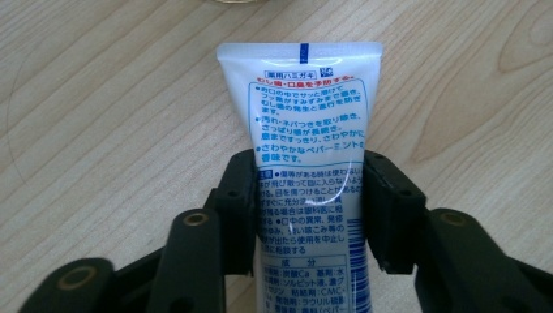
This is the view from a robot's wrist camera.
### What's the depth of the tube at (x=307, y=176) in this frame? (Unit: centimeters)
7.9 centimeters

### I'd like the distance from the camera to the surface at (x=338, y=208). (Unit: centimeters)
7.7 centimeters

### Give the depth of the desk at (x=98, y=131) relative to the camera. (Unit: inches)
4.5 inches

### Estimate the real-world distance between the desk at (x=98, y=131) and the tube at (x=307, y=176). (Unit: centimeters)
8.9 centimeters

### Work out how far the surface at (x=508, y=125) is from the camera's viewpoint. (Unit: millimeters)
121 millimeters

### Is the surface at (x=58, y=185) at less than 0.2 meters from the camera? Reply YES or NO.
YES

